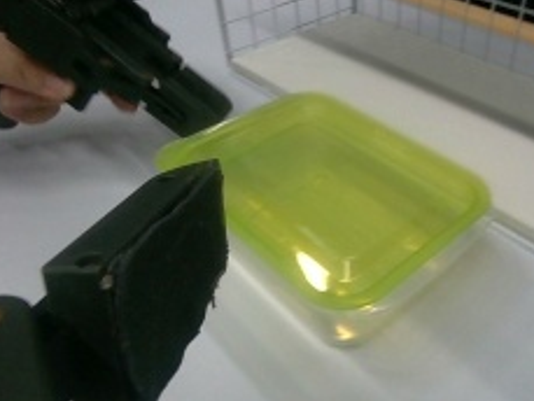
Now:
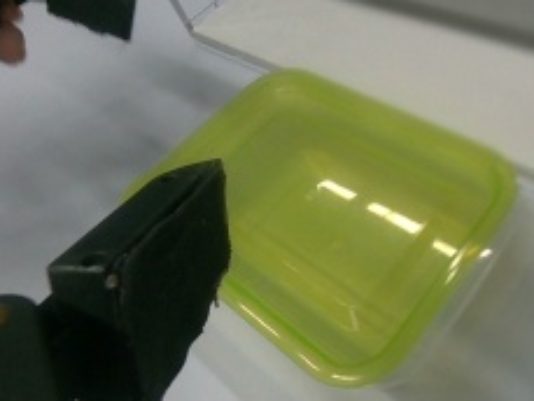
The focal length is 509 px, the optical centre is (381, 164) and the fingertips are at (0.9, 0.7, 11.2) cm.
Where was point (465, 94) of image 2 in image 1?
[455, 147]
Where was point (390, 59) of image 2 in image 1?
[397, 112]
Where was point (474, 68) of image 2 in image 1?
[465, 132]
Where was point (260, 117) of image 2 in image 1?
[286, 120]
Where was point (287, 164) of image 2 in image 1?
[302, 161]
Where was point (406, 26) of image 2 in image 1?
[414, 93]
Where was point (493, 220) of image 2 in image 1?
[466, 221]
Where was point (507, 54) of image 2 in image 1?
[493, 128]
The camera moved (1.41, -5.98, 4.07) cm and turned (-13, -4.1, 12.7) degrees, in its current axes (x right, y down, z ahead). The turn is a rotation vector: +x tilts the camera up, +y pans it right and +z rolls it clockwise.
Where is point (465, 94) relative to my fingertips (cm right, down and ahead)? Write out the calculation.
Match in image 1: (455, 147)
Lens distortion: small
Corrected for the turn = (455, 147) rotated by (13, 4.1, -12.7) degrees = (477, 7)
Parallax in y = 7 - 94 = -87 px
Pixels from centre = 7 - 164 = -157 px
Depth = (focal length * move down - pixels from centre * move ahead) / parallax = (509 * (-5.98) - (-157) * 4.07) / (-87) = (-3043.82 - (-638.99)) / (-87) = -2404.83 / (-87) = 27.6 cm
Right of the camera = (x - centre x) * depth / focal length = (465 - 381) * 27.6 / 509 = 4.6 cm
Down from the camera = (y - centre y) * depth / focal length = (94 - 164) * 27.6 / 509 = -3.8 cm
Offset = (right, down, depth) - fingertips = (4.6, -3.8, 27.6) - (0.9, 0.7, 11.2) = (3.7, -4.5, 16.4) cm
Would closing now pinch that exact spot? no
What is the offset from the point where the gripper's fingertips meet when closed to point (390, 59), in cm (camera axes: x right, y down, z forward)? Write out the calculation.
Match in image 1: (397, 112)
Lens distortion: small
Corrected for the turn = (397, 112) rotated by (13, 4.1, -12.7) degrees = (409, -16)
Parallax in y = -16 - 59 = -75 px
Pixels from centre = -16 - 164 = -180 px
Depth = (focal length * move down - pixels from centre * move ahead) / parallax = (509 * (-5.98) - (-180) * 4.07) / (-75) = (-3043.82 - (-732.6)) / (-75) = -2311.22 / (-75) = 30.8 cm
Right of the camera = (x - centre x) * depth / focal length = (390 - 381) * 30.8 / 509 = 0.5 cm
Down from the camera = (y - centre y) * depth / focal length = (59 - 164) * 30.8 / 509 = -6.4 cm
Offset = (right, down, depth) - fingertips = (0.5, -6.4, 30.8) - (0.9, 0.7, 11.2) = (-0.4, -7.1, 19.6) cm
Would closing now pinch that exact spot? no
